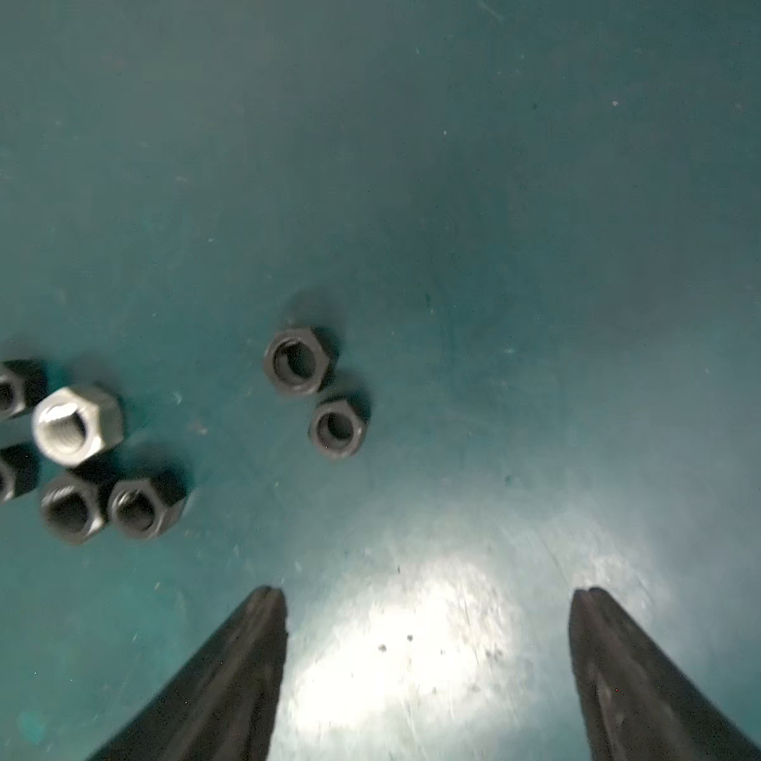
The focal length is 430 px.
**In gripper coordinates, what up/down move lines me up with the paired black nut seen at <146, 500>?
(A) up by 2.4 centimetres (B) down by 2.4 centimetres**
(B)

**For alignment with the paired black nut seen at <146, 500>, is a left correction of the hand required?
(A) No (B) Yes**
(B)

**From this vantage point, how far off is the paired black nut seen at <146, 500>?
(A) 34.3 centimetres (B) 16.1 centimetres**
(B)

